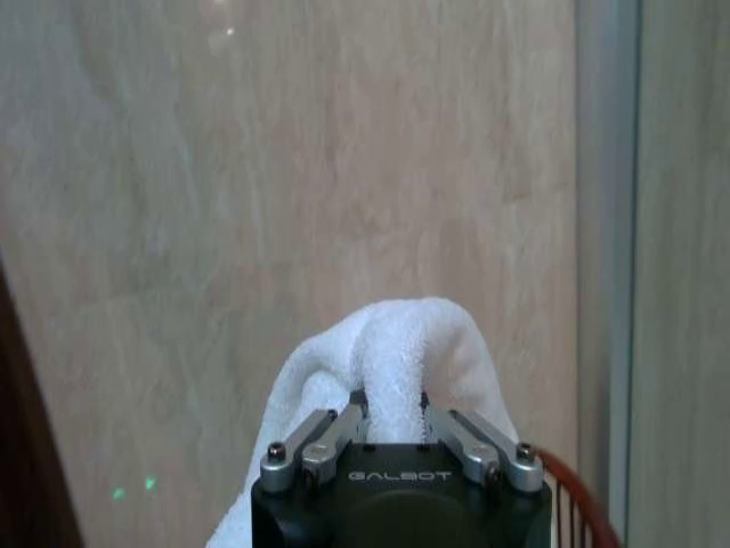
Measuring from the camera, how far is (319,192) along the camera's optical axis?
36.8 cm

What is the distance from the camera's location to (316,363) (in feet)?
0.698

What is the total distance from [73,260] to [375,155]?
0.293 meters

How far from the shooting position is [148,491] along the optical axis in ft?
1.255

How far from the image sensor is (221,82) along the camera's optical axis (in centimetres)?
33.3

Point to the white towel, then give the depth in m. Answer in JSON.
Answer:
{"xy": [395, 365], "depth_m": 0.179}

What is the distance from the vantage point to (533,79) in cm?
39.1

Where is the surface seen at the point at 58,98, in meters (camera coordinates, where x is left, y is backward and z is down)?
(0.267, -0.318, -0.117)

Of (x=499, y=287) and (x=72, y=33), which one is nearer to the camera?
(x=72, y=33)

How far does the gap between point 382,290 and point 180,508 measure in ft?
0.895

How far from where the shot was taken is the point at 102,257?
34.4 centimetres

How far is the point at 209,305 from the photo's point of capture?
36.5cm

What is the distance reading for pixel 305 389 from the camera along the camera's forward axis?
211 millimetres

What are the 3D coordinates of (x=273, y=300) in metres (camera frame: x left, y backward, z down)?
(0.096, -0.372, 0.015)

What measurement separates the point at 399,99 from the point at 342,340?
0.232 metres

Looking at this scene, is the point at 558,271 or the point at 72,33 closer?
the point at 72,33

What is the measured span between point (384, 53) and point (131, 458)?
397 mm
